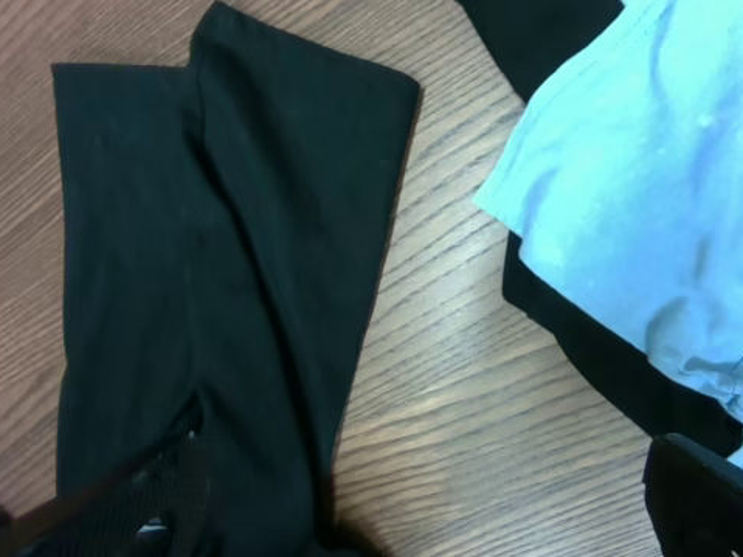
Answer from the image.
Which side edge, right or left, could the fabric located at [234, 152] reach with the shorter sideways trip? left
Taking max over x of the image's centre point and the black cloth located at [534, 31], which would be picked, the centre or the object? the object
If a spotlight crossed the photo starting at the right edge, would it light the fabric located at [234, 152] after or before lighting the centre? after
